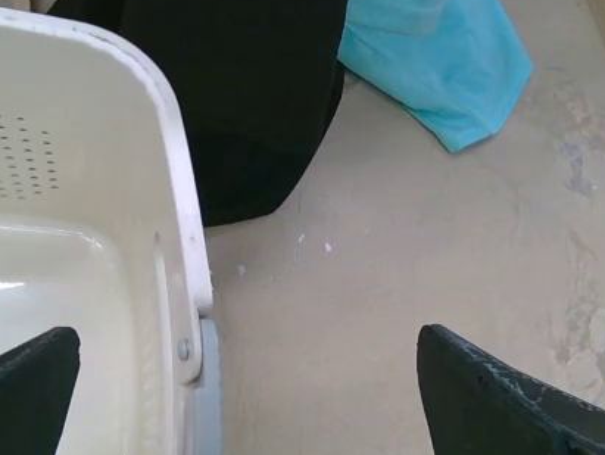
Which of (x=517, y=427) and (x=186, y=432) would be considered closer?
(x=517, y=427)

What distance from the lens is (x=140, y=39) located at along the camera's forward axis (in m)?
0.248

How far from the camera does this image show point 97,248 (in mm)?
384

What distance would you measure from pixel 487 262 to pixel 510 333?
0.199ft

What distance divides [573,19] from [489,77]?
0.557ft

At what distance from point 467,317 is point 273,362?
0.167 m

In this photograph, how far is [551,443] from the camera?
7.9cm

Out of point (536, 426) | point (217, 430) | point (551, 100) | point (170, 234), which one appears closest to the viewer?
point (536, 426)

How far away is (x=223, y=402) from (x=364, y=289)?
13.8 cm

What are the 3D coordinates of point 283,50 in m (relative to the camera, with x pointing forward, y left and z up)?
(0.257, 0.009, 0.079)

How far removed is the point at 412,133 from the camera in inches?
20.22

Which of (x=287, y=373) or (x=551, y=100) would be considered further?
(x=551, y=100)

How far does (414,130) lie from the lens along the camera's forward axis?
1.689ft

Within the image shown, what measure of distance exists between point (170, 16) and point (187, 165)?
0.071 m

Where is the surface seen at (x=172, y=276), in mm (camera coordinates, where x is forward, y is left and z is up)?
(219, 50, -19)

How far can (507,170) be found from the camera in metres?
0.532

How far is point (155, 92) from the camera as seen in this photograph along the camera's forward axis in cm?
22.4

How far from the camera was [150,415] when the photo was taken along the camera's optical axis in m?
0.330

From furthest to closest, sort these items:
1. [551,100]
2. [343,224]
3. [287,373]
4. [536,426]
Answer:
1. [551,100]
2. [343,224]
3. [287,373]
4. [536,426]

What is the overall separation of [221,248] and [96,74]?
0.662 ft

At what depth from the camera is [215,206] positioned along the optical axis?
1.356 feet

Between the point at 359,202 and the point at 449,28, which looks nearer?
the point at 359,202

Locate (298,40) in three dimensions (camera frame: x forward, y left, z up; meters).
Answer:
(0.255, 0.002, 0.082)
